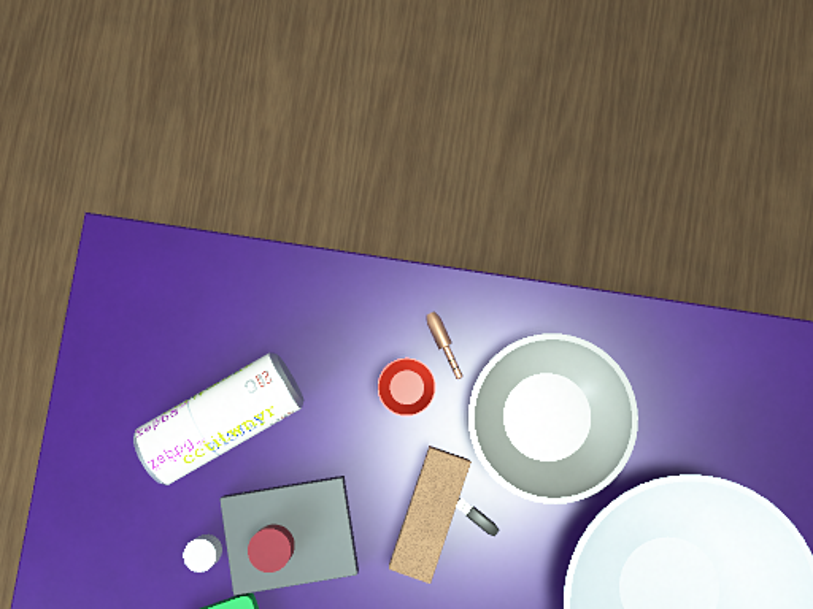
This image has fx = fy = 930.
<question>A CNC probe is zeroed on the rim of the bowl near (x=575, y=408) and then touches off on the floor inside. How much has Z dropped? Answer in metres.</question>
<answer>0.033</answer>
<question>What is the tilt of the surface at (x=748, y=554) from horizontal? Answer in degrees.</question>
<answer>50</answer>
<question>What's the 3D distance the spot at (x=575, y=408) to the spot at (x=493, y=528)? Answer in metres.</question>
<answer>0.123</answer>
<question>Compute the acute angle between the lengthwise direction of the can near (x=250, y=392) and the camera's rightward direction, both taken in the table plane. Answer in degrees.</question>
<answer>30</answer>
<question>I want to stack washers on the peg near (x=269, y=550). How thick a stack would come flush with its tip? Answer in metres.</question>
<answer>0.025</answer>
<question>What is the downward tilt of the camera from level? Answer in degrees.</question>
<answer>84</answer>
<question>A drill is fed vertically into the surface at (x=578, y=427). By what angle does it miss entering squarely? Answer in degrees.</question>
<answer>0</answer>
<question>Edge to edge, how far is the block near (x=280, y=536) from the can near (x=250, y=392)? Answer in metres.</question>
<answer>0.031</answer>
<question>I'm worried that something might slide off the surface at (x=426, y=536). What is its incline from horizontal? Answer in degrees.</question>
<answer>0</answer>
